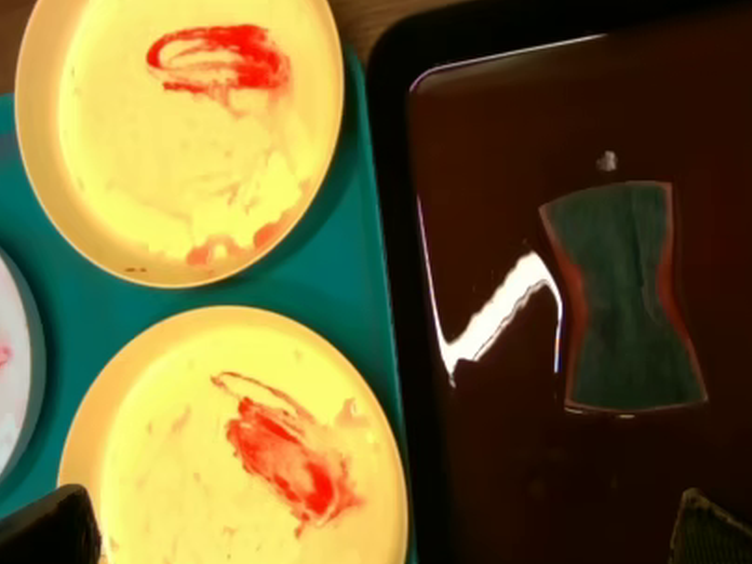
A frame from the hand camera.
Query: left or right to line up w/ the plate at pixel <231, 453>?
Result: left
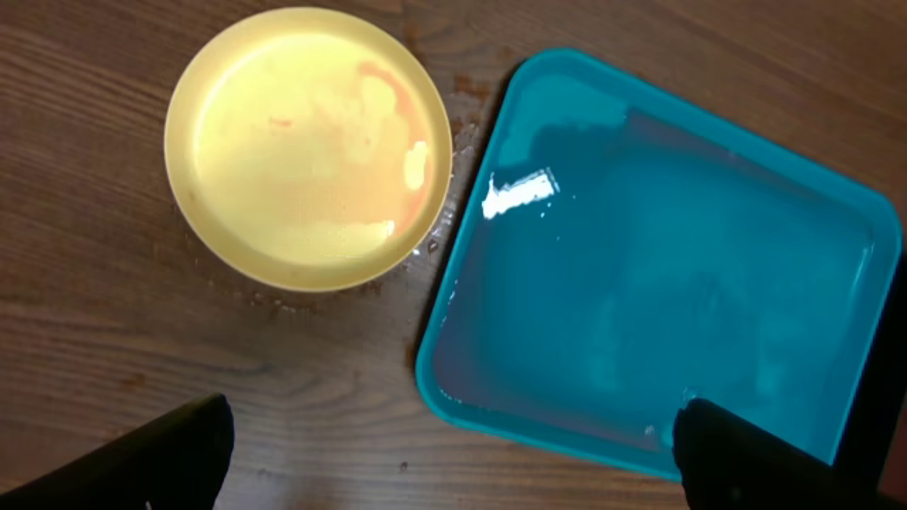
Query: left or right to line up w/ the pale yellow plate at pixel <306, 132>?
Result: left
